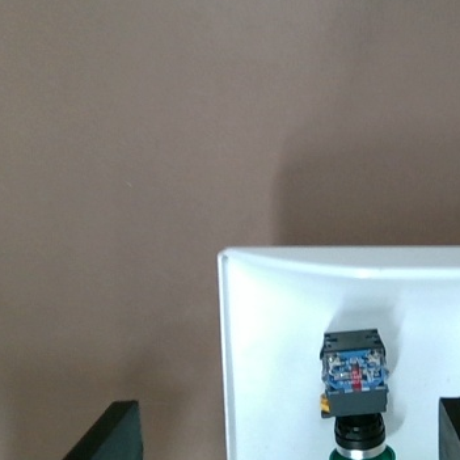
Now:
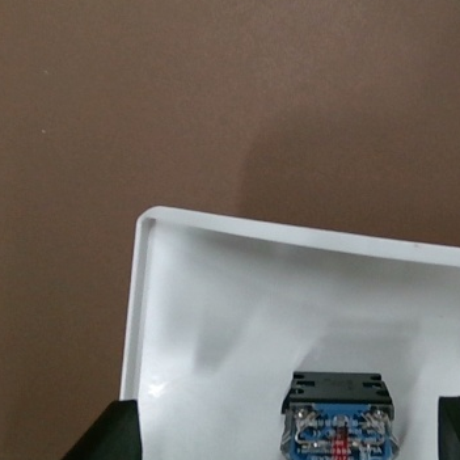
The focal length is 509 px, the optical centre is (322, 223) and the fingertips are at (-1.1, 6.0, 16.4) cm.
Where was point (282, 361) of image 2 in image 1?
[316, 325]
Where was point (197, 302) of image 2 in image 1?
[260, 299]
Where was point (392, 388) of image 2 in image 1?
[384, 337]
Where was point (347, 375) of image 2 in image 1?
[356, 332]
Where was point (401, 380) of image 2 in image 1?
[390, 331]
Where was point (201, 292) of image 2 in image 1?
[261, 293]
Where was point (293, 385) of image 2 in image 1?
[325, 342]
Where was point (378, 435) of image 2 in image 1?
[376, 366]
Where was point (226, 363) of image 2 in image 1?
[282, 332]
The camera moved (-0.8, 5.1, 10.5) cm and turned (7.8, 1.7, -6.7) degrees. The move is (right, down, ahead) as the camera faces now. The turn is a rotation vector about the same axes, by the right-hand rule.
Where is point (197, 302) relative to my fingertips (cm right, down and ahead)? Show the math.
Same point in image 1: (260, 299)
Lens distortion: small
Corrected for the turn = (260, 299) rotated by (-7.8, -1.7, 6.7) degrees = (230, 363)
Disparity in y = 363 - 302 = 61 px
Pixels from centre = 363 - 223 = 140 px
Depth = (focal length * move down - pixels from centre * move ahead) / disparity = (509 * 5.1 - 140 * 10.5) / 61 = (2595.9 - 1470) / 61 = 1125.9 / 61 = 18.5 cm
Right of the camera = (x - centre x) * depth / focal length = (197 - 322) * 18.5 / 509 = -4.5 cm
Down from the camera = (y - centre y) * depth / focal length = (302 - 223) * 18.5 / 509 = 2.9 cm
From the fingertips = (right, down, depth) - fingertips = (-4.5, 2.9, 18.5) - (-1.1, 6.0, 16.4) = (-3.4, -3.1, 2.1) cm
Between the fingers? no
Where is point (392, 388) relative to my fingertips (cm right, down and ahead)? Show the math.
Same point in image 1: (384, 337)
Lens distortion: small
Corrected for the turn = (384, 337) rotated by (-7.8, -1.7, 6.7) degrees = (353, 418)
Disparity in x = 353 - 392 = -39 px
Pixels from centre = 353 - 322 = 31 px
Depth = (focal length * move right - pixels from centre * move ahead) / disparity = (509 * (-0.8) - 31 * 10.5) / (-39) = (-407.2 - 325.5) / (-39) = -732.7 / (-39) = 18.8 cm
Right of the camera = (x - centre x) * depth / focal length = (392 - 322) * 18.8 / 509 = 2.6 cm
Down from the camera = (y - centre y) * depth / focal length = (388 - 223) * 18.8 / 509 = 6.1 cm
From the fingertips = (right, down, depth) - fingertips = (2.6, 6.1, 18.8) - (-1.1, 6.0, 16.4) = (3.7, 0.1, 2.4) cm
Between the fingers? no
